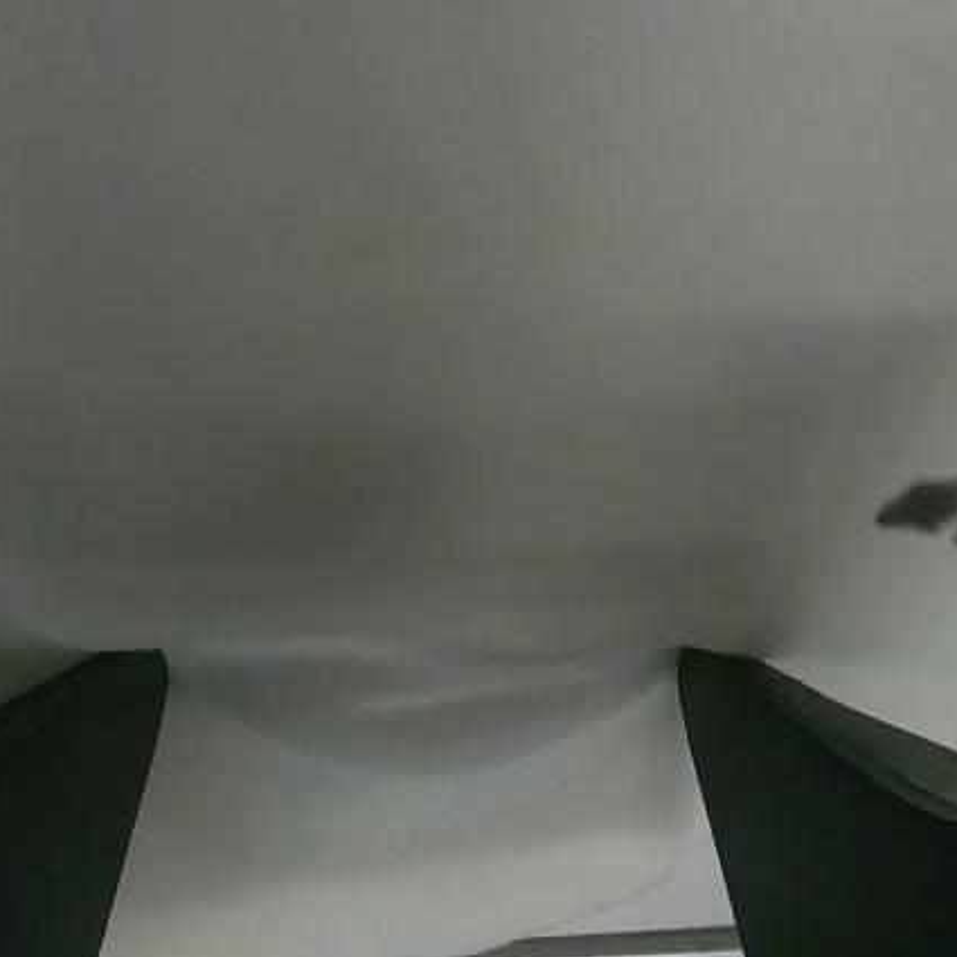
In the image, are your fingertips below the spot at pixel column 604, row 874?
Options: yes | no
no
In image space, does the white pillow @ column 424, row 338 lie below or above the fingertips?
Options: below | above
above
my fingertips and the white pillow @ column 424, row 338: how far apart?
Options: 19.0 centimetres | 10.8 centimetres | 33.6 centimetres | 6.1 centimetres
6.1 centimetres
